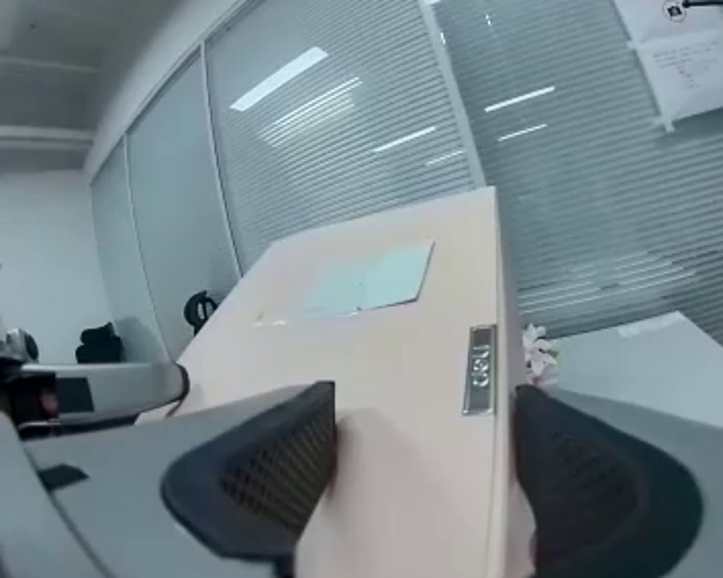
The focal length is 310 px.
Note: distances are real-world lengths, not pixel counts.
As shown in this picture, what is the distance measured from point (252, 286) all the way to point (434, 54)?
0.884 m

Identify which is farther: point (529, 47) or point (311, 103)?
point (311, 103)

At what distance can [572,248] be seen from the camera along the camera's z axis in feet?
2.243

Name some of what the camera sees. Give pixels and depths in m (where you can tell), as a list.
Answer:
- glass wall [542,154]
- folder [380,346]
- posted sheets [679,39]: 0.352 m
- dark tag [480,370]

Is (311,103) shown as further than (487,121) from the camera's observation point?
Yes

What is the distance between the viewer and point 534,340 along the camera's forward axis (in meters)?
0.455

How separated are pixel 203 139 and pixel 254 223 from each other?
0.554 m

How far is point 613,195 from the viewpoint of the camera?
0.590 meters

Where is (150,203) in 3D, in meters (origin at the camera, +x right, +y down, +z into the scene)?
(-1.343, -0.484, 1.756)

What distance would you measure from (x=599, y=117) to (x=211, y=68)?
1.660 m

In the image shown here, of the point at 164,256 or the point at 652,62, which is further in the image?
the point at 164,256

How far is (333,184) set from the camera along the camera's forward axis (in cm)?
101.3

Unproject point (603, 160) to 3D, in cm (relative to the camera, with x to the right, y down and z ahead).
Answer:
(60.5, -31.2, 57.9)

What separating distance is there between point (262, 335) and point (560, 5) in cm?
102.2

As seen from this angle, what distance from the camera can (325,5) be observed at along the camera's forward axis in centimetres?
86.2

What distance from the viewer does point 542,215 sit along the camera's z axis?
2.309 feet

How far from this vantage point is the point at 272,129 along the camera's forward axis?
1.105 metres

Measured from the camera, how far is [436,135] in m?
0.794
